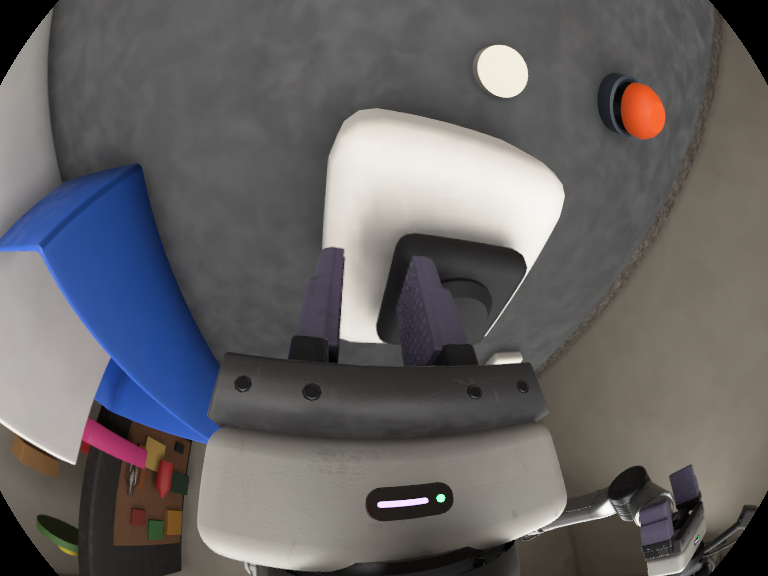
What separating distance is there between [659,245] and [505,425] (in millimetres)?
2516

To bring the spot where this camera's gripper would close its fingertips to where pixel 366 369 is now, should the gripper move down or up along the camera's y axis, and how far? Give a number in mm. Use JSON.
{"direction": "down", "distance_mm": 25}

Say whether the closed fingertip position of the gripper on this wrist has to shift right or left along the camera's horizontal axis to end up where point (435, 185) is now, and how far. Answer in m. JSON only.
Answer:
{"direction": "right", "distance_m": 0.034}

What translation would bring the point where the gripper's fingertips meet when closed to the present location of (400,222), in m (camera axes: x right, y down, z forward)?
(0.015, -0.036, 0.021)

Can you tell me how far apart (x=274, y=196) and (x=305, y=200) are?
0.036 meters

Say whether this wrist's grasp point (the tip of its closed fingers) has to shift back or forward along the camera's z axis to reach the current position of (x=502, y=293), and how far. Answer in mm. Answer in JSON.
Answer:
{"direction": "forward", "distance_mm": 27}

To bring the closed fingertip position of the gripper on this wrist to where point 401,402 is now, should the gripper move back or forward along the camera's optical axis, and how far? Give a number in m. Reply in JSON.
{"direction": "back", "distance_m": 0.071}

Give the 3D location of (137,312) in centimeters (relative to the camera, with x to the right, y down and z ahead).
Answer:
(-31.2, 3.1, 22.6)

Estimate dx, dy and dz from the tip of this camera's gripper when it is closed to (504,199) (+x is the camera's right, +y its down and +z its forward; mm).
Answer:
(80, -52, 13)

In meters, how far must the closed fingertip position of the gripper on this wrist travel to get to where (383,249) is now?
0.040

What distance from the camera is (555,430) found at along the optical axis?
217.3cm

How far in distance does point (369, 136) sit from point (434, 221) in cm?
6.3

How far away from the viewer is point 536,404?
0.210 ft

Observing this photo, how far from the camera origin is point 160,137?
0.593 ft

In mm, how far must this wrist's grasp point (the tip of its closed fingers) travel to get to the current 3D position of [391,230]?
41

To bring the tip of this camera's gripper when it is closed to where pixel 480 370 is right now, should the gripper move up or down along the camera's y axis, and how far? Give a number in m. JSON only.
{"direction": "down", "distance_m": 0.028}

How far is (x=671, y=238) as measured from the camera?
112.0cm

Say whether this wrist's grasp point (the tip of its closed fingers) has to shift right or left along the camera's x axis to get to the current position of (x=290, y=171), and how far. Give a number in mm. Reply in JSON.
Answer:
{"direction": "left", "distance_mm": 92}

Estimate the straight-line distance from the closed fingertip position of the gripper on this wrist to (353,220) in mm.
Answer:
44

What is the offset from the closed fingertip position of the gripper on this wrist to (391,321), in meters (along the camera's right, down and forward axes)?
(0.010, 0.025, 0.038)
